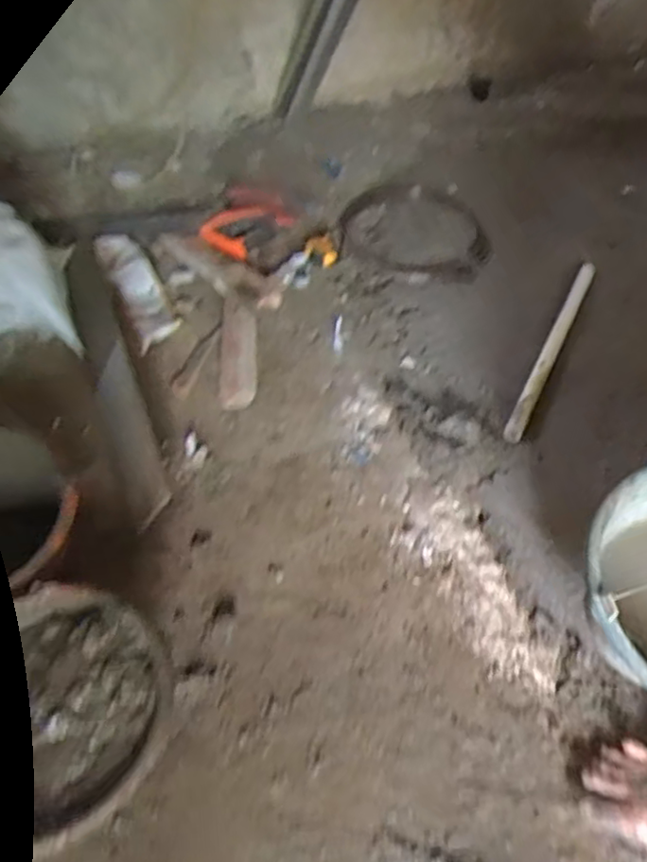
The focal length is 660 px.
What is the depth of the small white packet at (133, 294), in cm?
119.8
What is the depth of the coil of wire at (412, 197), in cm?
139.6
